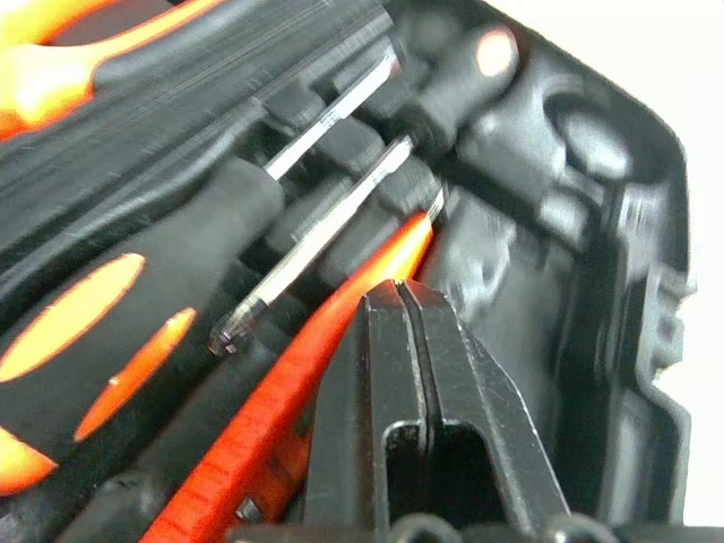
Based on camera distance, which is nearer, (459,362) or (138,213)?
(459,362)

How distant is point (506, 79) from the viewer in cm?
16.7

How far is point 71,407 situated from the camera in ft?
0.238

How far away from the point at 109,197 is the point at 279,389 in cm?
5.3

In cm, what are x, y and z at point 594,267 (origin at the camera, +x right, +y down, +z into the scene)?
(7.3, -0.1, 13.9)

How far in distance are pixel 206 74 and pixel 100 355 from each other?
0.077m

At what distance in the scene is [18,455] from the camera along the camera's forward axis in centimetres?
6.8

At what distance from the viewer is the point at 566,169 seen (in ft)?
0.508

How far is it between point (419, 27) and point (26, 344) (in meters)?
0.170

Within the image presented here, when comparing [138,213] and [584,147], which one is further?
[584,147]

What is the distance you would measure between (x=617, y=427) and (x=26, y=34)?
0.170 meters

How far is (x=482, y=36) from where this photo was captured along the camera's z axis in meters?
0.174

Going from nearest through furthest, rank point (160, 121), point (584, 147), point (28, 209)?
point (28, 209)
point (160, 121)
point (584, 147)

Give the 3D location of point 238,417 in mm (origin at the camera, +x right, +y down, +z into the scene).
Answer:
(-22, 27, 81)

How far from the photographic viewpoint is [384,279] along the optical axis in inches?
4.07

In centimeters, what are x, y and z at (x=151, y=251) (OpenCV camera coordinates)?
(-4.1, -0.4, 8.7)

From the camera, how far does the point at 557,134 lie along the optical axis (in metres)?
0.161

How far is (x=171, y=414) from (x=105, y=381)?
0.045ft

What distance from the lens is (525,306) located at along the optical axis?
135 millimetres

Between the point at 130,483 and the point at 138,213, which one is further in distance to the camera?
the point at 138,213

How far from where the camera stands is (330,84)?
0.139m

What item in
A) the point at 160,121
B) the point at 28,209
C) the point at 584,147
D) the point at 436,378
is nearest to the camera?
the point at 436,378
